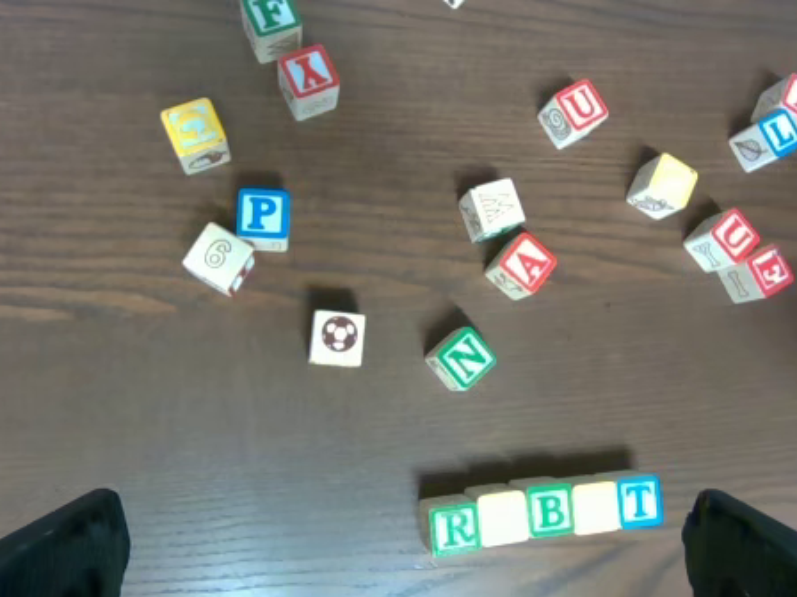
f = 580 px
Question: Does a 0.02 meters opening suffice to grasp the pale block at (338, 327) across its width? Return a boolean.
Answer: false

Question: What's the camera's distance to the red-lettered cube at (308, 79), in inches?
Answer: About 14.0 inches.

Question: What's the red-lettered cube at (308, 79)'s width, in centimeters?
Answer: About 3.4 centimeters.

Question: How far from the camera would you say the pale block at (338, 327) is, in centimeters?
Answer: It's roughly 34.0 centimeters from the lens.

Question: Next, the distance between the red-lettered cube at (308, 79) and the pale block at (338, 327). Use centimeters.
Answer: Best guess: 15.6 centimeters.

